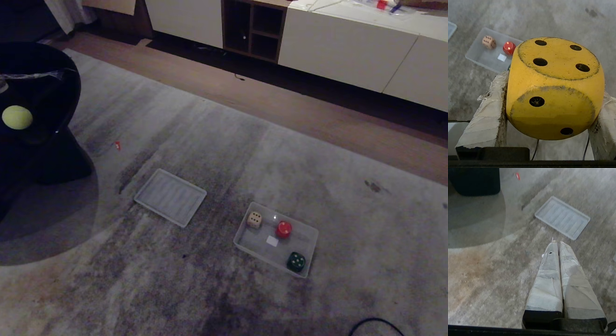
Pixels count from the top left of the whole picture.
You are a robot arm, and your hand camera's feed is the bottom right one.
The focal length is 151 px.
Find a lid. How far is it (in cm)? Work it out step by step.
Position in the image: (562, 217)
Endpoints: (542, 205), (582, 229)
Span in the image = √((582 - 542)² + (229 - 205)²) = 47 px
Physical span ≈ 27.8 cm
Distance = focal length · physical span / span in the image = 151 · 27.8 / 47 = 89.3 cm
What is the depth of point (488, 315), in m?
0.64
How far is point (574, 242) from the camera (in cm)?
80.5
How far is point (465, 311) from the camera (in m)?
0.64
